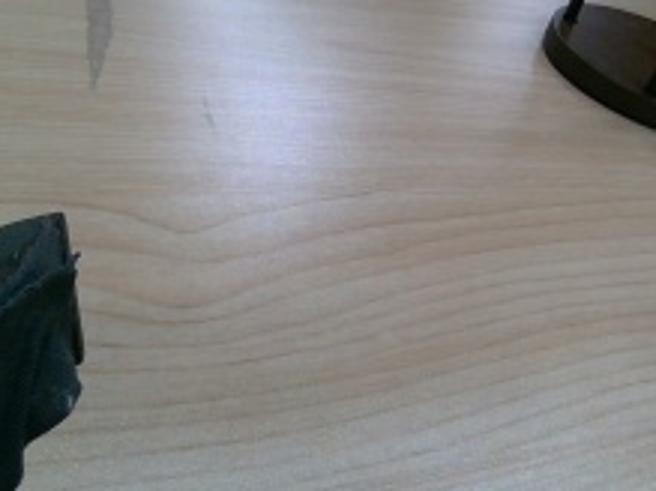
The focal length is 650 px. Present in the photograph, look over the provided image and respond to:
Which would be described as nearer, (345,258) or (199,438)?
(199,438)

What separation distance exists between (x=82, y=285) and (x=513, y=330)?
109 millimetres

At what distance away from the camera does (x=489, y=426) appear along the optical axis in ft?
0.490

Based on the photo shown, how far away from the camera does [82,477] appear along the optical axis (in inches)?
4.75

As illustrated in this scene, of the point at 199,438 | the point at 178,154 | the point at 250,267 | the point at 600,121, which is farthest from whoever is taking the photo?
the point at 600,121

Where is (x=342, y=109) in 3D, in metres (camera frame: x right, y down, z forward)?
(0.005, -0.049, 0.232)

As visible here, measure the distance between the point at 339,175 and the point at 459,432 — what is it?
3.54 inches

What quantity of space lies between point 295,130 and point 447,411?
0.353ft

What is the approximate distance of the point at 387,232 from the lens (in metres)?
0.190

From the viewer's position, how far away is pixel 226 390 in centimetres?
14.1

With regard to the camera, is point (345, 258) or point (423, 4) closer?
point (345, 258)

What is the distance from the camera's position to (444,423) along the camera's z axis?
0.148 meters

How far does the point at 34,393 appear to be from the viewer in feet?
0.255

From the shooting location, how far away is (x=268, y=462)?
13.1 cm

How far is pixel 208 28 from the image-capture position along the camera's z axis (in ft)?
0.824

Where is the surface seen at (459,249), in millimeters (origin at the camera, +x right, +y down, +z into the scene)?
(39, 1, 192)

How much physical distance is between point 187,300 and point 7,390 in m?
0.085

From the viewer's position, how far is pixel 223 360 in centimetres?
14.6

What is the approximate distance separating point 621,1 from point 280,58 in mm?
267

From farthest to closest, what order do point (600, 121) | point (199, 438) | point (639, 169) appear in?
point (600, 121) → point (639, 169) → point (199, 438)

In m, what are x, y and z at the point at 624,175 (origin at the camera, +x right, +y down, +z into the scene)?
(0.113, -0.027, 0.246)

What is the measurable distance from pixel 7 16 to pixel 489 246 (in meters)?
0.182
